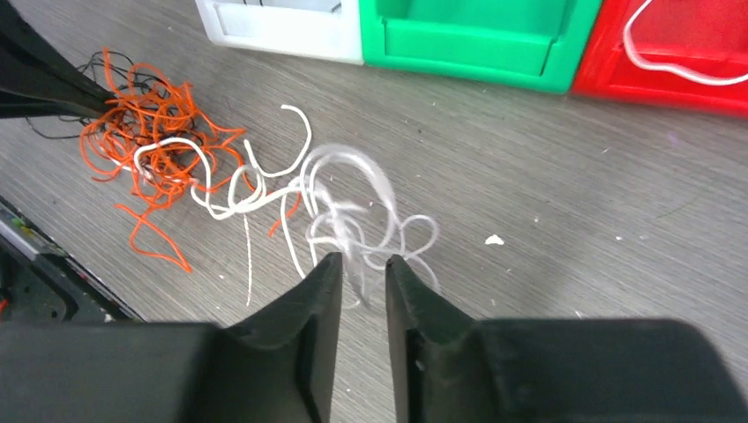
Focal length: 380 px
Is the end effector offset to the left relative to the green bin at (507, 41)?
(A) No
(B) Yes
(B)
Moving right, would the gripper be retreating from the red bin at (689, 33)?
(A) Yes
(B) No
(B)
